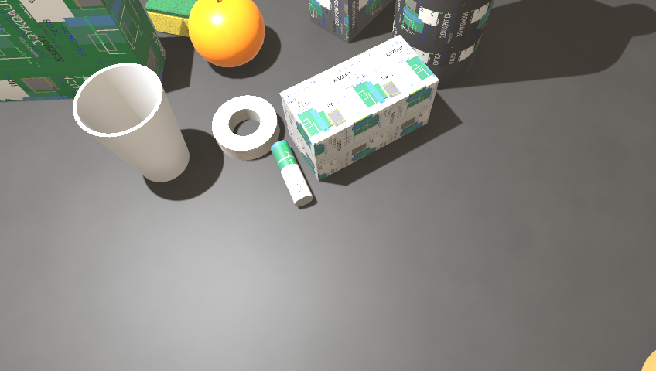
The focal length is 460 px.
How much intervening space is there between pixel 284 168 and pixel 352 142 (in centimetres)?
6.9

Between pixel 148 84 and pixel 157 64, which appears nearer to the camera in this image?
pixel 148 84

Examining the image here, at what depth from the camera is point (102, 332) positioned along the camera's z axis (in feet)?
1.291

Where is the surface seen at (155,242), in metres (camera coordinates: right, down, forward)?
(-0.159, 0.053, 0.427)

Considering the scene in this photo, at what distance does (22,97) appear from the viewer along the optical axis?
0.496 meters

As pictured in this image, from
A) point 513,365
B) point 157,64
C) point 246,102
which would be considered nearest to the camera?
point 513,365

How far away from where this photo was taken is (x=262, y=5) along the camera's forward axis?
0.548 m

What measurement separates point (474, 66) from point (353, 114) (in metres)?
0.183

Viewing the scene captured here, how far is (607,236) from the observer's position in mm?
411

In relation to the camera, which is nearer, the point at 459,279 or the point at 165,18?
the point at 459,279

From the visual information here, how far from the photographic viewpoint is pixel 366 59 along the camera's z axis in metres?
0.417

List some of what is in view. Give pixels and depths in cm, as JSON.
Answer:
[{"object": "cup", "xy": [126, 107], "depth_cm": 42.1}, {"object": "box", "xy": [359, 106], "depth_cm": 39.6}, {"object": "battery", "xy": [292, 173], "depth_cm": 43.0}]

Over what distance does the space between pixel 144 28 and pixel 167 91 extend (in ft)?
0.222

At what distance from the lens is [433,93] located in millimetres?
421

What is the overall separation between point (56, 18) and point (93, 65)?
0.199 feet

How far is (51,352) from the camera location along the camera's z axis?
0.388m

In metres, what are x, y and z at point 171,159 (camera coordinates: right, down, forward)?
(-0.144, -0.024, 0.425)

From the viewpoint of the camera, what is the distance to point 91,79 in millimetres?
381
